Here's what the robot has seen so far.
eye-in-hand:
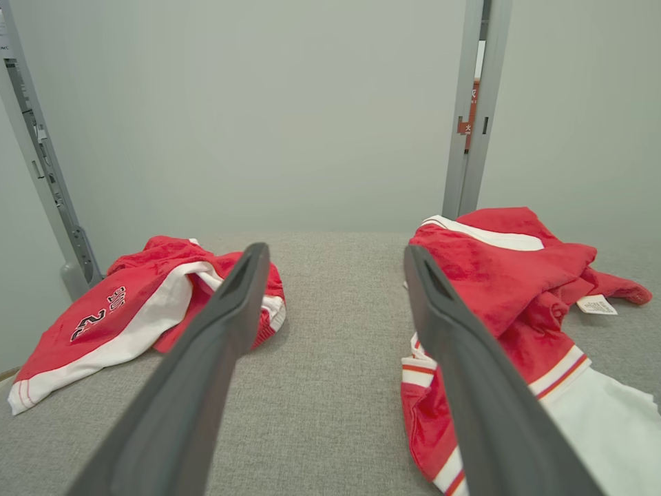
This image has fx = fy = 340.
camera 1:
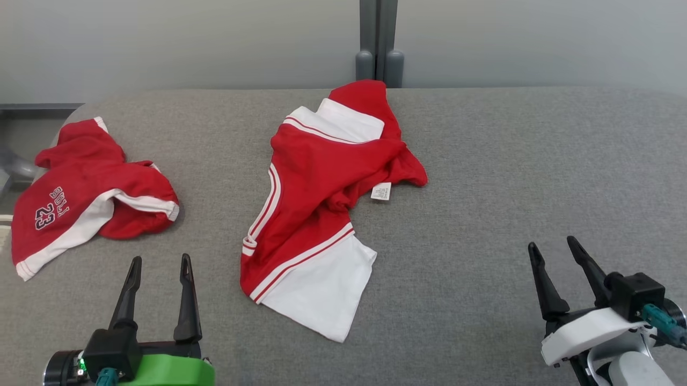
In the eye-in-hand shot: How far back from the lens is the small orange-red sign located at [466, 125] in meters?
~0.702 m
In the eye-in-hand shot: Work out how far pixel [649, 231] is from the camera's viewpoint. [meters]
~0.768 m
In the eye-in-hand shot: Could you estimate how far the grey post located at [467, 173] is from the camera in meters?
~0.748 m
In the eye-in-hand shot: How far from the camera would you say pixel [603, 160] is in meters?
~0.706 m
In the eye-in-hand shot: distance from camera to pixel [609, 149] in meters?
~0.695 m
